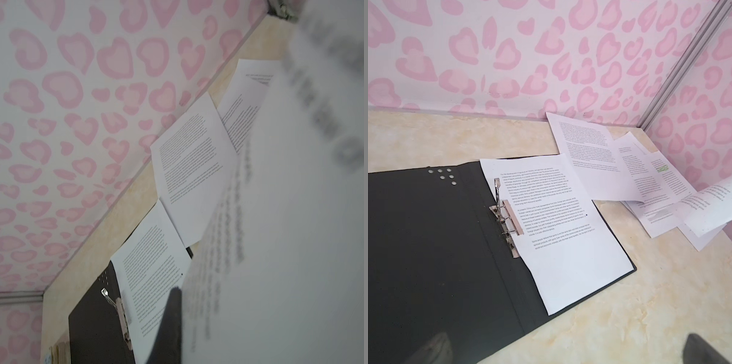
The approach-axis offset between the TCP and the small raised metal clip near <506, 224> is 30.6 centimetres.
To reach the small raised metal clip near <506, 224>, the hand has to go left.
